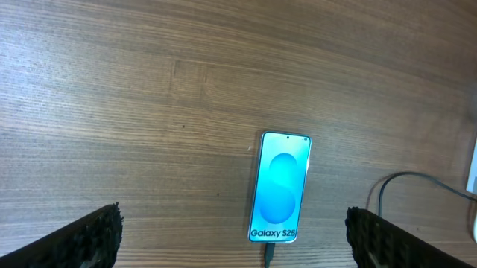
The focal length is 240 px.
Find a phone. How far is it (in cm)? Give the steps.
Pixel: (284, 156)
Endpoints: (272, 242), (287, 133)
Apparent span = sqrt((287 - 272)**2 + (242 - 133)**2) = 110 px
True span ~ 14.5 cm
Depth = focal length * true span / apparent span = 240 * 14.5 / 110 = 31.6 cm
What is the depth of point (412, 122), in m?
0.383
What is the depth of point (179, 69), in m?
0.276
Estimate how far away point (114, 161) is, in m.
0.264
